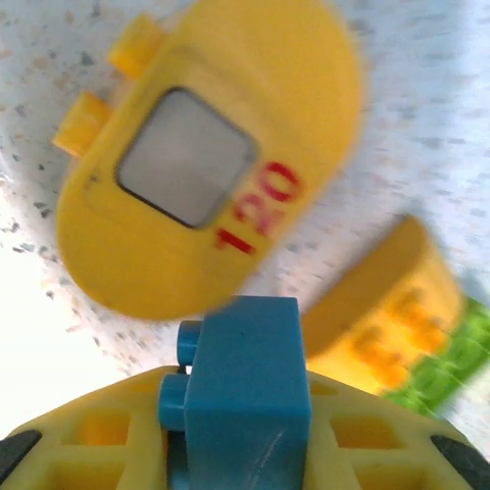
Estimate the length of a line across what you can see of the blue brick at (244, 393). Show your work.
Actual size ≈ 2.5 cm
Edges: (160, 393), (308, 393)
Size in pixels = 308 - 160 = 148 px
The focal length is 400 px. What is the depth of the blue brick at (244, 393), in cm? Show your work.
Depth = focal length × actual size / size in pixels = 400 × 2.5 / 148 = 6.8 cm
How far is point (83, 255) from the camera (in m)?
0.07
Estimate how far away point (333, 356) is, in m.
0.11
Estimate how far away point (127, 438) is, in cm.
6.3
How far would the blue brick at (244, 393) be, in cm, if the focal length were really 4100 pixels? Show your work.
Depth = focal length × actual size / size in pixels = 4100 × 2.5 / 148 = 69.3 cm
